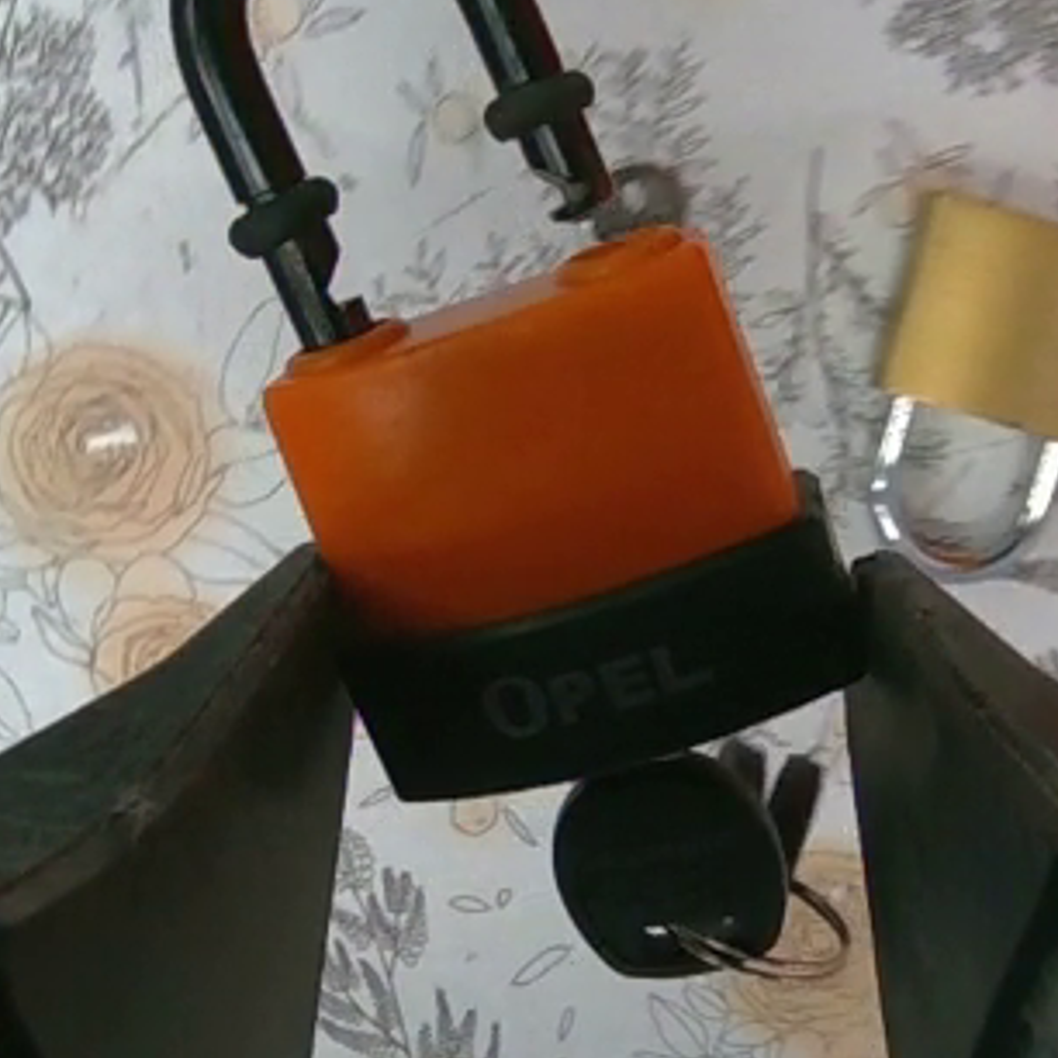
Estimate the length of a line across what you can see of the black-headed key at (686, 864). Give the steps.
Actual span ≈ 2.3 cm
Edges: (563, 898), (797, 835)
Span in pixels = sqrt((797 - 563)^2 + (898 - 835)^2) = 242 px
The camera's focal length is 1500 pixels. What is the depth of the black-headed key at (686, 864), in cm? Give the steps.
Depth = focal length * actual span / span in pixels = 1500 * 2.3 / 242 = 14.3 cm
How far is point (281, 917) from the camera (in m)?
0.112
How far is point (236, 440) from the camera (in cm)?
27.3
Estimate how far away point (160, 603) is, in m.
0.274
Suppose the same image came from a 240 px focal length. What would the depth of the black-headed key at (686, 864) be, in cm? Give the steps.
Depth = focal length * actual span / span in pixels = 240 * 2.3 / 242 = 2.3 cm
